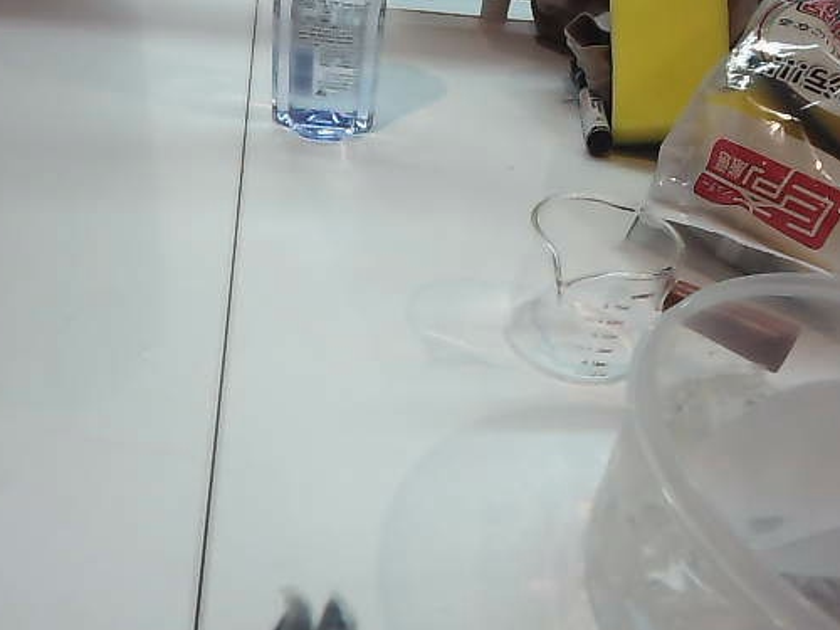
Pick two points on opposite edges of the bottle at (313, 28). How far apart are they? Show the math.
Physical span ≈ 6.0 cm
Edge pixels: (273, 27), (383, 30)
Span in the image = sqrt((383 - 273)^2 + (30 - 27)^2) = 110 px
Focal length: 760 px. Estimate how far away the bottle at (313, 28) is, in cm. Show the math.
Distance from the camera = focal length * physical span / span in the image = 760 * 6.0 / 110 = 41.5 cm
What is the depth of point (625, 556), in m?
0.205
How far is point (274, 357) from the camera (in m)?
0.295
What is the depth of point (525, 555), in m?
0.237
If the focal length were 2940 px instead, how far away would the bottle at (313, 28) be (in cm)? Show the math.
Distance from the camera = focal length * physical span / span in the image = 2940 * 6.0 / 110 = 160.4 cm
